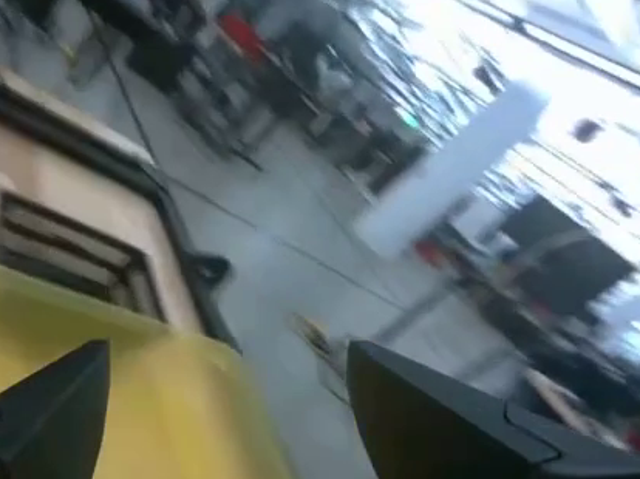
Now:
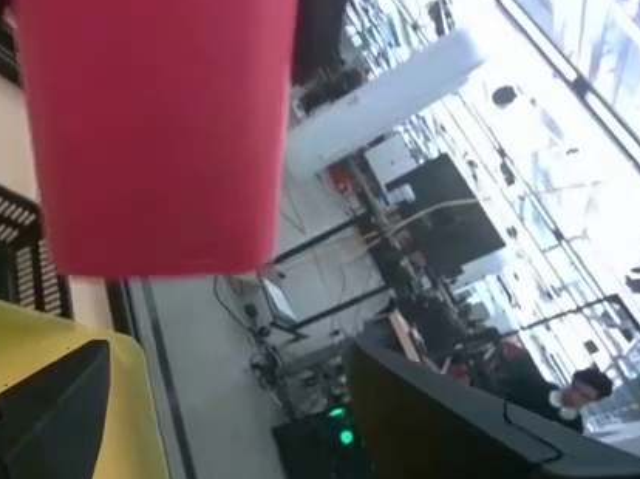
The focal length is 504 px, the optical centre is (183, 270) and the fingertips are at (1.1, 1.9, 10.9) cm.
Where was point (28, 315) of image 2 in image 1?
[128, 316]
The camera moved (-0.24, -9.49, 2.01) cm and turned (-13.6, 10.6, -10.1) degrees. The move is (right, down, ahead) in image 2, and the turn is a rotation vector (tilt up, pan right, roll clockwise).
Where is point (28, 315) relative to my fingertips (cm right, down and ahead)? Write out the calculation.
Same point in image 1: (128, 316)
Lens distortion: small
Corrected for the turn = (128, 316) rotated by (13.6, -10.6, 10.1) degrees = (33, 176)
Parallax in y = 176 - 315 = -139 px
Pixels from centre = 176 - 270 = -94 px
Depth = (focal length * move down - pixels from centre * move ahead) / parallax = (504 * (-9.49) - (-94) * 2.01) / (-139) = (-4782.96 - (-188.94)) / (-139) = -4594.02 / (-139) = 33.1 cm
Right of the camera = (x - centre x) * depth / focal length = (28 - 183) * 33.1 / 504 = -10.2 cm
Down from the camera = (y - centre y) * depth / focal length = (315 - 270) * 33.1 / 504 = 3.0 cm
From the fingertips = (right, down, depth) - fingertips = (-10.2, 3.0, 33.1) - (1.1, 1.9, 10.9) = (-11.3, 1.1, 22.2) cm
If I closed now, would that point be between the fingertips? no
